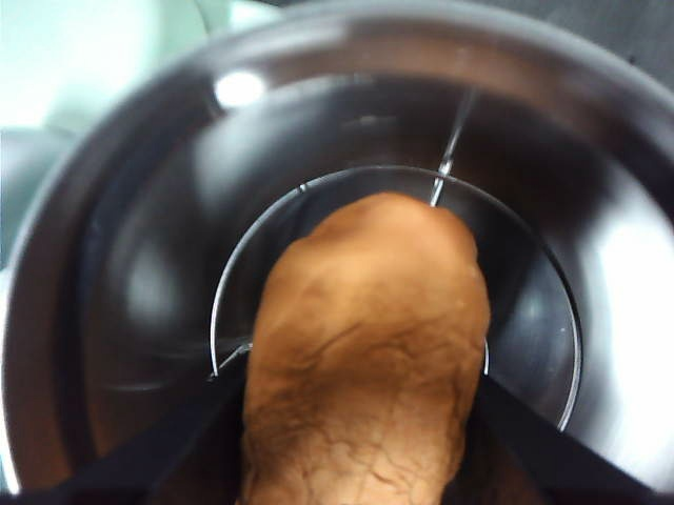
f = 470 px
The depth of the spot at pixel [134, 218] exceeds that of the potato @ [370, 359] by six centimetres.
